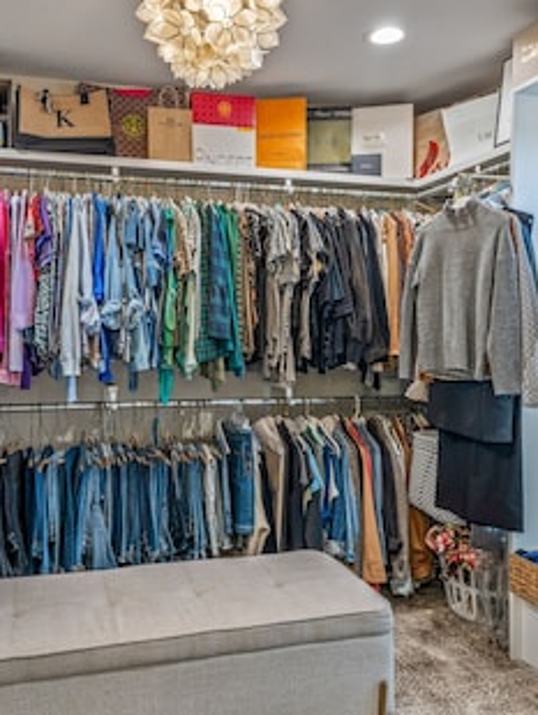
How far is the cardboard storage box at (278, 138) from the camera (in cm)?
347.7
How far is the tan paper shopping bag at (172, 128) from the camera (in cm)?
325.8
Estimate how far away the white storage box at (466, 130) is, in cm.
321.1
